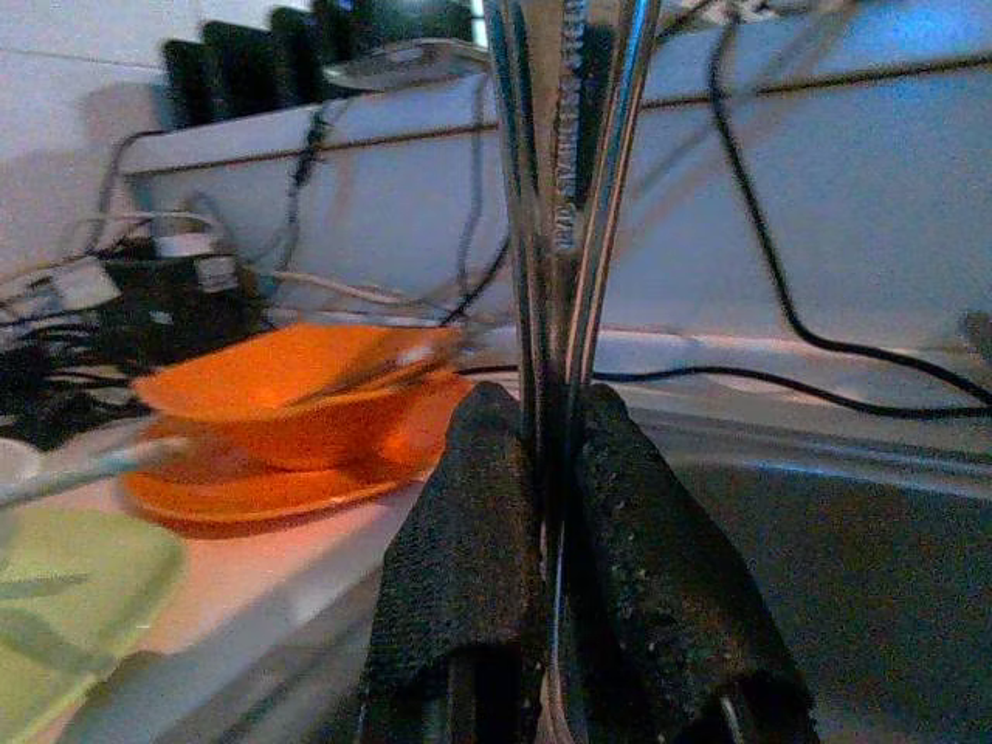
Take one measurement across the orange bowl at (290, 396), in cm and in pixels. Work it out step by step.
Physical span ≈ 15.3 cm
Edge pixels: (140, 396), (417, 396)
Span in pixels = 417 - 140 = 277 px
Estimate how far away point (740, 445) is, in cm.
36.5
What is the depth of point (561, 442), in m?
0.08
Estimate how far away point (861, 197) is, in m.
0.36
